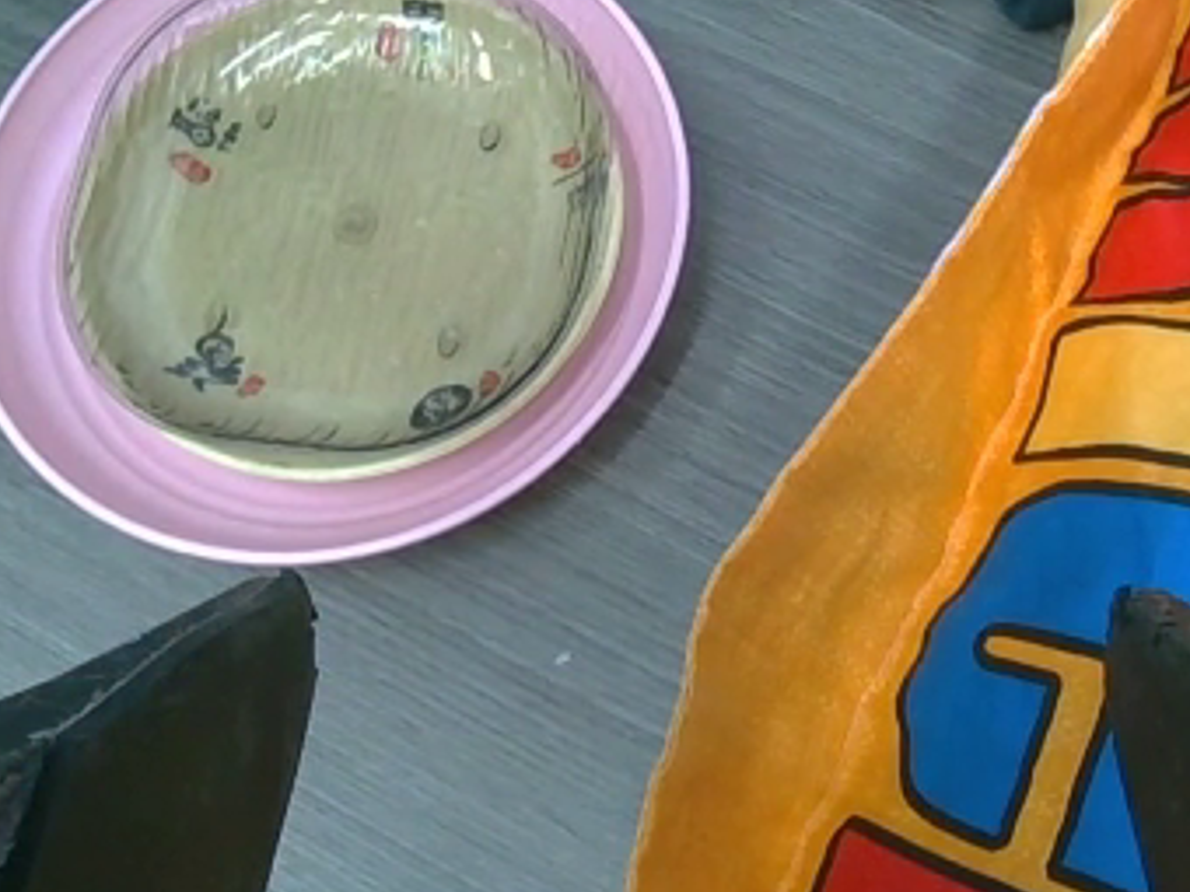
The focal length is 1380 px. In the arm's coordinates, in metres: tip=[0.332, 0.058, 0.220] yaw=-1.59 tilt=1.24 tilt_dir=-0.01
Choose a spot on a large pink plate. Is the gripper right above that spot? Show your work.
Large pink plate: pixel (96, 452)
Going straight down, the gripper lands at: (717, 711)
Offset right in the picture ~ -0.164 m
Offset up in the picture ~ 0.087 m
Picture right, in the arm's axes = (cos(yaw), sin(yaw)) = (cos(-1.59), sin(-1.59)) = (-0.019, -1.000)
Picture up, in the arm's axes = (-sin(yaw), cos(yaw)) = (1.000, -0.019)
Move = offset right * picture right + offset up * picture up = -0.164 * (-0.019, -1.000) + 0.087 * (1.000, -0.019) = (0.090, 0.162) m
Goal = tip + move = (0.332, 0.058) + (0.090, 0.162) = (0.422, 0.220) m
Distance to move = sqrt(0.090**2 + 0.162**2) = 0.185 m
Lined up (within 0.02 m)? 0.185 >= 0.02, so no
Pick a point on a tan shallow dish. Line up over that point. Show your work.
Tan shallow dish: pixel (344, 236)
Going straight down, the gripper lands at: (717, 711)
Offset right in the picture ~ -0.109 m
Offset up in the picture ~ 0.155 m
Picture right, in the arm's axes = (cos(yaw), sin(yaw)) = (cos(-1.59), sin(-1.59)) = (-0.019, -1.000)
Picture up, in the arm's axes = (-sin(yaw), cos(yaw)) = (1.000, -0.019)
Move = offset right * picture right + offset up * picture up = -0.109 * (-0.019, -1.000) + 0.155 * (1.000, -0.019) = (0.157, 0.106) m
Goal = tip + move = (0.332, 0.058) + (0.157, 0.106) = (0.489, 0.164) m
Distance to move = sqrt(0.157**2 + 0.106**2) = 0.189 m
Already lined up (within 0.02 m)? 0.189 >= 0.02, so no
